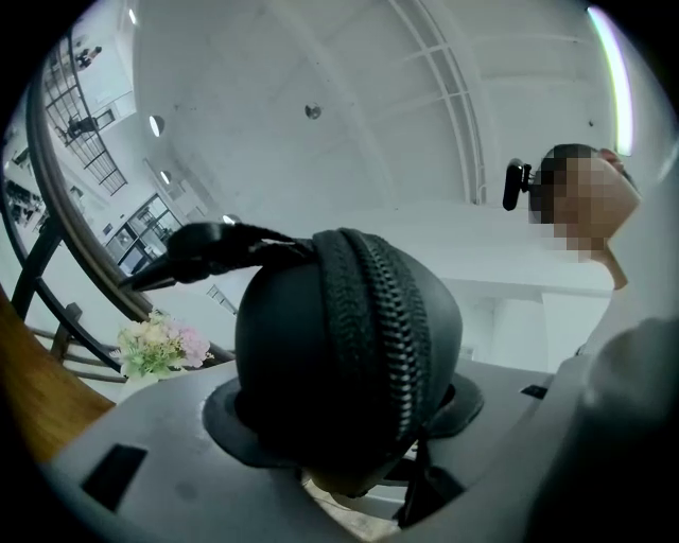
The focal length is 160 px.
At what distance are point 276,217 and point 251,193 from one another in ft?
2.92

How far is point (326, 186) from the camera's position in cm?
262.4

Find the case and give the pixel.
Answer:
(317, 350)

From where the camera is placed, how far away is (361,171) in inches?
85.02

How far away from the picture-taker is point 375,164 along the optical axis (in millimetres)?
1993

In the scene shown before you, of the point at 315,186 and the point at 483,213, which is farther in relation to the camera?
the point at 315,186

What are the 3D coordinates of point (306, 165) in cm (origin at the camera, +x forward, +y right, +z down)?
(247.2, -63.0, -182.6)

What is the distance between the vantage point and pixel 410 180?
192.0 cm

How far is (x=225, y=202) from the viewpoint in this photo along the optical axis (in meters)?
4.02

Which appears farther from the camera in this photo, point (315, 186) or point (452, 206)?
point (315, 186)

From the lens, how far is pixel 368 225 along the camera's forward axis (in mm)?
2333

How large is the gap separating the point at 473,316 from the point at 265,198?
5113 mm

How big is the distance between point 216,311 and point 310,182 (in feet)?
8.33

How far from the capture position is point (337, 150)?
2050 millimetres

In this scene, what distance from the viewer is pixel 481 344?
2041mm

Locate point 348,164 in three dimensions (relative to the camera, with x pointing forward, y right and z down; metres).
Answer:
(2.169, 0.096, -1.600)

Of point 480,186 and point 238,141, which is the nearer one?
point 480,186

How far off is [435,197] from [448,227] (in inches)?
26.18
